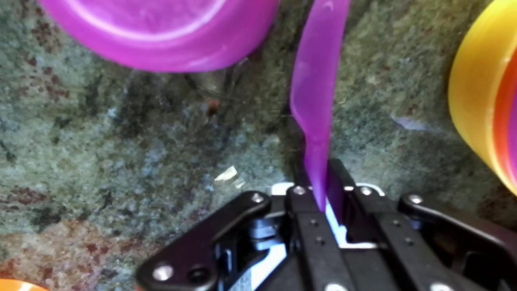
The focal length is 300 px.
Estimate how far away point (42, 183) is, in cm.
17.0
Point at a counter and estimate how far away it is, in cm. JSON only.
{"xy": [141, 161], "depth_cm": 16.9}
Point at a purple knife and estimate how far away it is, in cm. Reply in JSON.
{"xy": [316, 93], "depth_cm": 14.9}
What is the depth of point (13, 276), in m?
0.19
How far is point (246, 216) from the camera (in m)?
0.11
